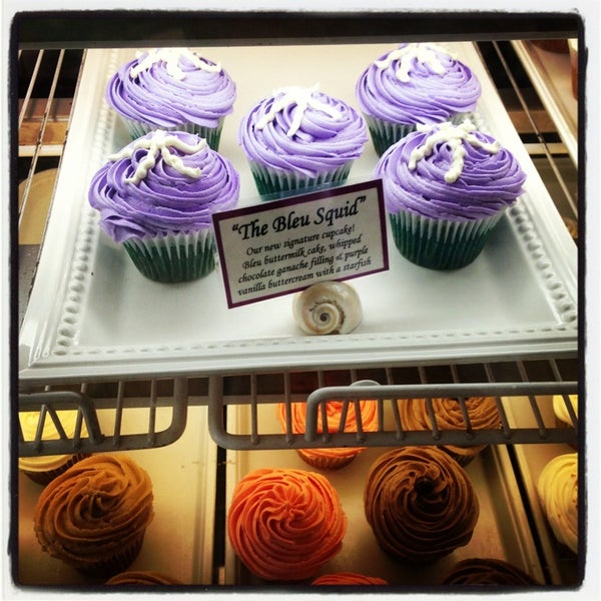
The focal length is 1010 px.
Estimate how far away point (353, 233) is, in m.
0.518
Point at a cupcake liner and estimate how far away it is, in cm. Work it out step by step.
Pixel: (440, 239)
Endpoints: (393, 237), (486, 240)
Size in the image = sqrt((486 - 393)^2 + (240 - 237)^2) = 93 px
Physical size ≈ 5.5 cm
Distance = focal length * physical size / size in the image = 1010 * 5.5 / 93 = 59.7 cm
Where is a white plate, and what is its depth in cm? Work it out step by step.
Pixel: (267, 336)
Endpoints: (39, 263), (576, 263)
Size in the image = 576 - 39 = 537 px
Physical size ≈ 29.9 cm
Distance = focal length * physical size / size in the image = 1010 * 29.9 / 537 = 56.2 cm
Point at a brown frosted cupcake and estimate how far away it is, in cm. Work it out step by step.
Pixel: (95, 514)
Endpoints: (58, 558), (137, 465)
Size in the image = sqrt((137 - 58)^2 + (558 - 465)^2) = 122 px
Physical size ≈ 7.0 cm
Distance = focal length * physical size / size in the image = 1010 * 7.0 / 122 = 58.0 cm
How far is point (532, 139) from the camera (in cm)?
65.9
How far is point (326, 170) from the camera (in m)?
0.610
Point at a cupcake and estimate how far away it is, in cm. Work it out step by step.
Pixel: (164, 202)
Endpoints: (158, 130), (174, 280)
Size in the image = sqrt((174 - 158)^2 + (280 - 130)^2) = 151 px
Physical size ≈ 8.5 cm
Distance = focal length * physical size / size in the image = 1010 * 8.5 / 151 = 56.9 cm
